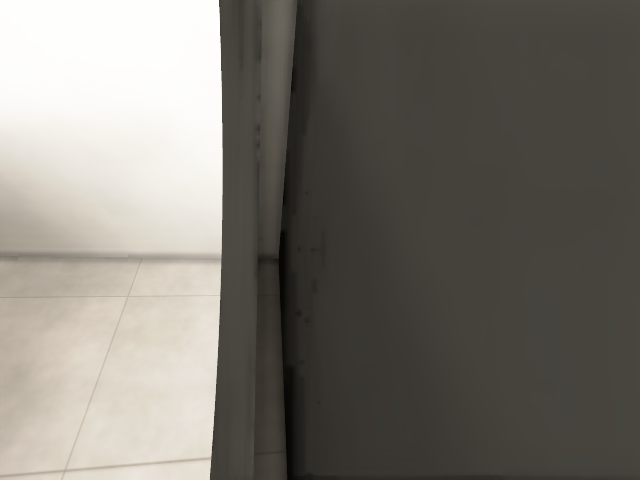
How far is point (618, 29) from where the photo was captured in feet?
0.255

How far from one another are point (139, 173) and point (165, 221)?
0.192 meters

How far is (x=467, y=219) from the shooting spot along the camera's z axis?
132 millimetres

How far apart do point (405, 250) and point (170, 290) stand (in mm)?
1165

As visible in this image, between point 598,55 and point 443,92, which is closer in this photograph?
point 598,55

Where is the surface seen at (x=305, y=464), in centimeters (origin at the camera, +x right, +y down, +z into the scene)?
(-2.3, 34.9, 54.2)

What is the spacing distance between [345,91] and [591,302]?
0.964 ft

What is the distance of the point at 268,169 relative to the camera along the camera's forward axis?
3.612 feet

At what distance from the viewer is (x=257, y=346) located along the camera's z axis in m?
1.082

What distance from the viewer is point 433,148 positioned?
0.523 feet

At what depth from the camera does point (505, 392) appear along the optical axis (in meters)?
0.111

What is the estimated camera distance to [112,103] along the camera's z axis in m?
0.915

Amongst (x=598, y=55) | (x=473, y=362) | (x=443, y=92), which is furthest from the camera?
(x=443, y=92)

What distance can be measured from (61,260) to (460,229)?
4.795 ft

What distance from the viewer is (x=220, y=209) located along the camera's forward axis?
3.882 feet

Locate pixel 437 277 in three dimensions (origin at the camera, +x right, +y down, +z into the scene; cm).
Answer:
(5.2, 1.7, 15.4)

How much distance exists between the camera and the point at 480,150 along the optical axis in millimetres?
125

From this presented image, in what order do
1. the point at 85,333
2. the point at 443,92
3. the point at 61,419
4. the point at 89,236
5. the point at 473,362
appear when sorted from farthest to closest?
1. the point at 89,236
2. the point at 85,333
3. the point at 61,419
4. the point at 443,92
5. the point at 473,362

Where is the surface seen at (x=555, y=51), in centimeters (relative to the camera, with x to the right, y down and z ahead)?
(6.4, -5.1, 9.4)

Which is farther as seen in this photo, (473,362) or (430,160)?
(430,160)

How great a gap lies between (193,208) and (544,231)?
1181 millimetres

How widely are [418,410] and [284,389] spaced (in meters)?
0.876
